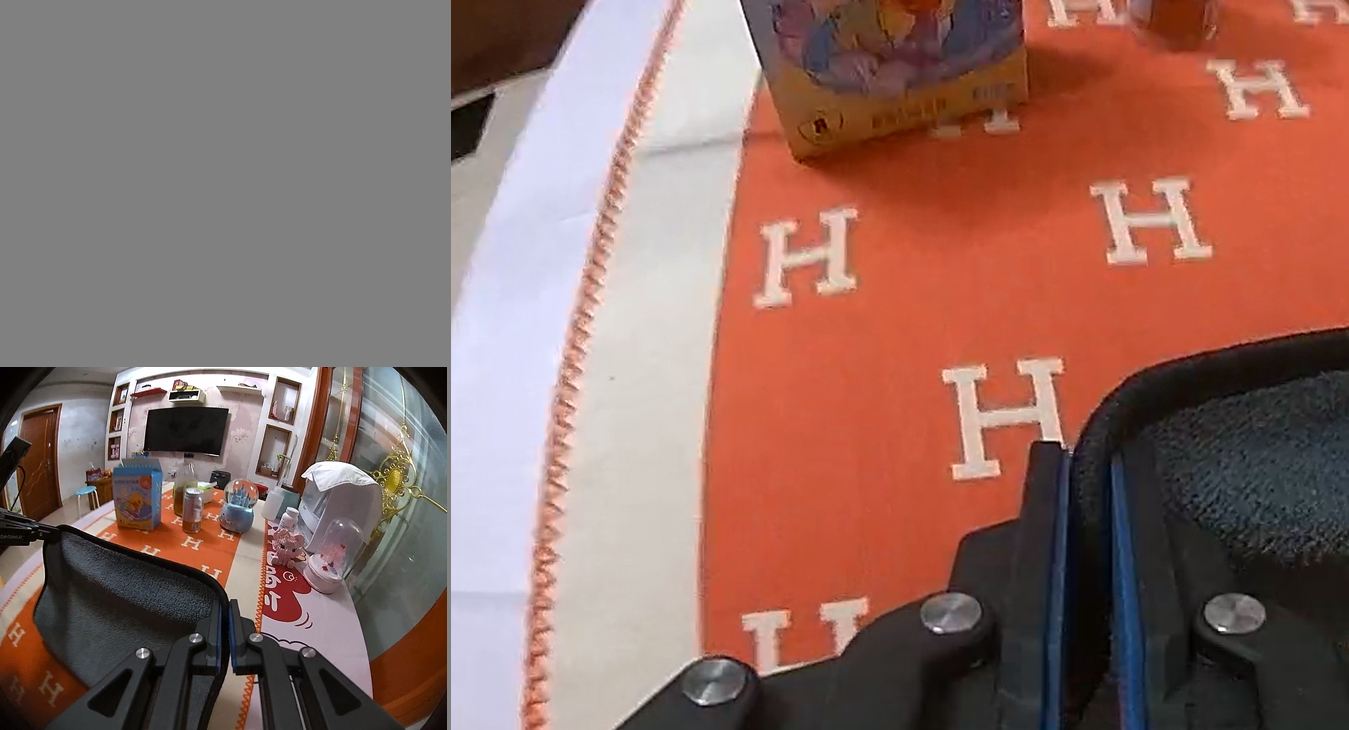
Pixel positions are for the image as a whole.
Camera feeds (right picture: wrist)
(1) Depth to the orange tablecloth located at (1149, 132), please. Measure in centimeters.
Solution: around 34.0 cm
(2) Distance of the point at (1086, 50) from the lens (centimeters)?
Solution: around 38.1 cm
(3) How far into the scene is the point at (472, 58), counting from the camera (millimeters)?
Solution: around 1819 mm
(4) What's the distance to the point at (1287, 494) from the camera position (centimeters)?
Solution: around 13.2 cm
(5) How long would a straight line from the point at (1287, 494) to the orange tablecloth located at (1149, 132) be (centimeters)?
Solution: around 25.5 cm
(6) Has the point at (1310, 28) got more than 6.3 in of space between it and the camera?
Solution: yes
